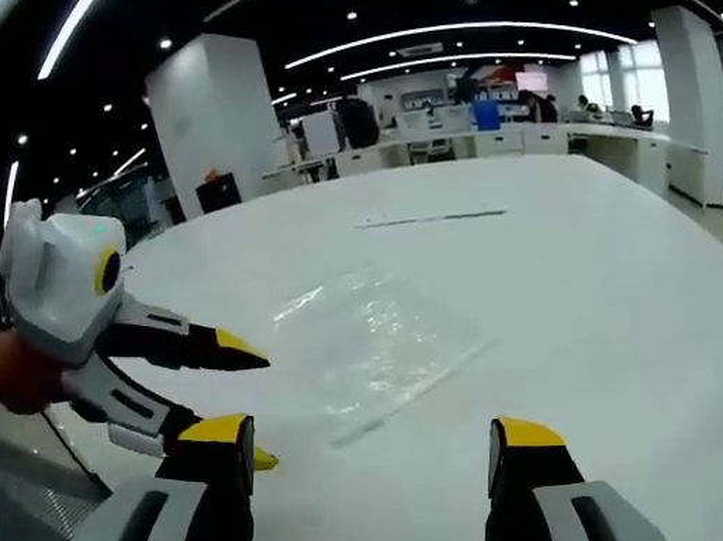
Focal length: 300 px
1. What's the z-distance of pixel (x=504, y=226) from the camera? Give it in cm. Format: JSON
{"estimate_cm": 37.4}
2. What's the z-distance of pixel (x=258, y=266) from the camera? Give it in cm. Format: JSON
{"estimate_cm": 47.6}
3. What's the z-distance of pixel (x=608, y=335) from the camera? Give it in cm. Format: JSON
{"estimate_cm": 18.2}
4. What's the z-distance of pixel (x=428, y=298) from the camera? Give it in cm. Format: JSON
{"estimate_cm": 29.5}
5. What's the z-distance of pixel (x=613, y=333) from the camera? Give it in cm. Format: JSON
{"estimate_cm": 17.9}
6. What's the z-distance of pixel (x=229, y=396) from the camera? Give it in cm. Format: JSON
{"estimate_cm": 24.8}
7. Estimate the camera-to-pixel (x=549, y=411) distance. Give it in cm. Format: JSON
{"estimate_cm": 15.8}
